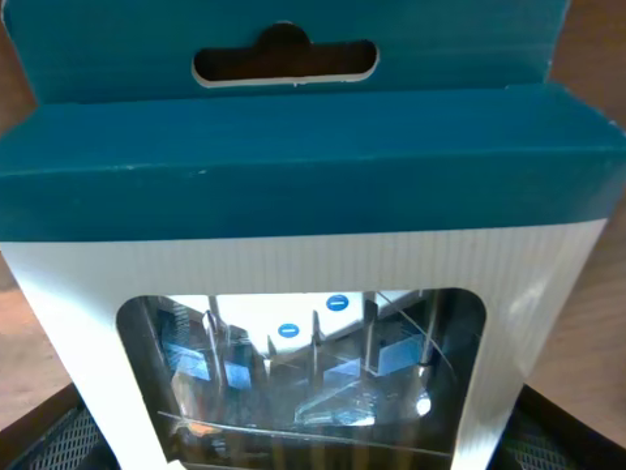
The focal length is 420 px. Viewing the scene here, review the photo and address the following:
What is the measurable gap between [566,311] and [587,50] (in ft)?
0.188

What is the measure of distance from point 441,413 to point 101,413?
0.055 metres

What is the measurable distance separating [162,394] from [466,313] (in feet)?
0.161

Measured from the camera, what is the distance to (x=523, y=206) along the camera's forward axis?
47mm

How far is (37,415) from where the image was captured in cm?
6.3

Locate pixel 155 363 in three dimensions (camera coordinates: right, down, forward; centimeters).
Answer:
(-2.4, 2.0, 6.4)

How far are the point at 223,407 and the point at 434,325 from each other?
0.127 ft

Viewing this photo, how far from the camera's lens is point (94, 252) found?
0.157ft

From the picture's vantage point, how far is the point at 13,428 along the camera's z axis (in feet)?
0.193

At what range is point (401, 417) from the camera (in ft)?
0.244

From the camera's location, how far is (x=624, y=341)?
4.13 inches

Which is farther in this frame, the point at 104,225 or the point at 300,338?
the point at 300,338

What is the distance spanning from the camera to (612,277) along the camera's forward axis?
93mm

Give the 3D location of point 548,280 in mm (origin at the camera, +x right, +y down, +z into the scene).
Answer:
(29, 5, 53)

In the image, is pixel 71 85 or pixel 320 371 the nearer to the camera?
pixel 71 85

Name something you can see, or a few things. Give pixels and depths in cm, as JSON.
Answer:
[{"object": "box", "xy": [294, 235], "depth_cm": 4.7}]

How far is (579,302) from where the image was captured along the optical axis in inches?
3.80
